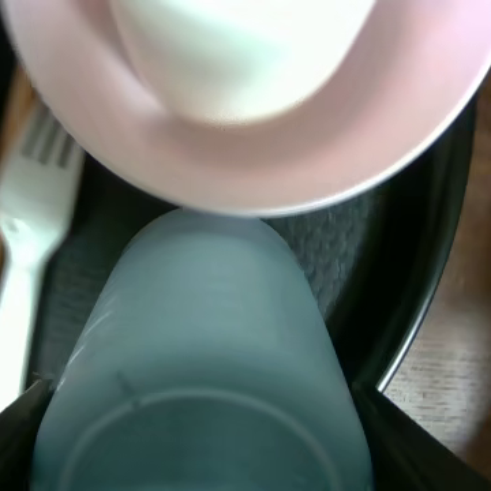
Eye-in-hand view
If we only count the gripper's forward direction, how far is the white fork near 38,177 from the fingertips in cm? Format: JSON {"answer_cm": 7.5}
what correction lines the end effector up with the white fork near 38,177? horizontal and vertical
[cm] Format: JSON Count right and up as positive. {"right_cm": -5.6, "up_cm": 2.9}
